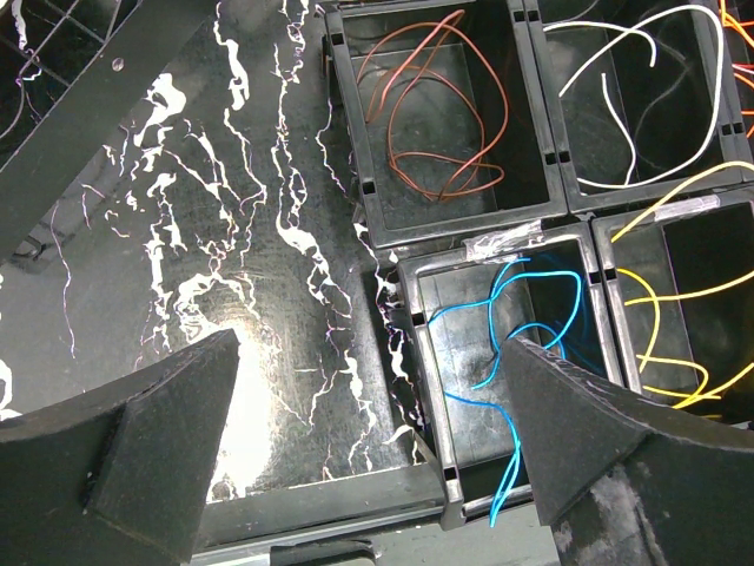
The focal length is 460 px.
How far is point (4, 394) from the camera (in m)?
0.303
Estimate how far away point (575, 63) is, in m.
0.357
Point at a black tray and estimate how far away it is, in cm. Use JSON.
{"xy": [402, 217], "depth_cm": 33.5}
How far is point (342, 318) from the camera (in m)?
0.332
